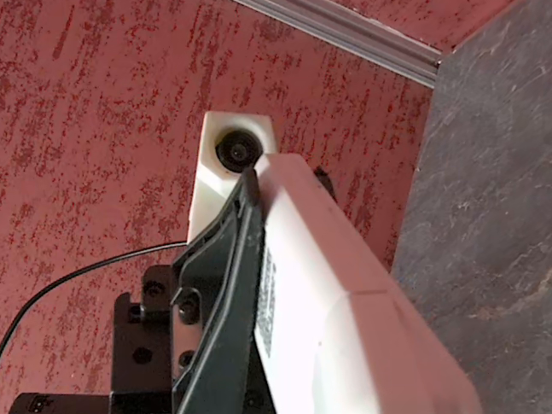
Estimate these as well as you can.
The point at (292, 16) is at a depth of 76.7 cm.
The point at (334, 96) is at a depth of 78.3 cm.
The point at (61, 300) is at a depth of 69.3 cm.
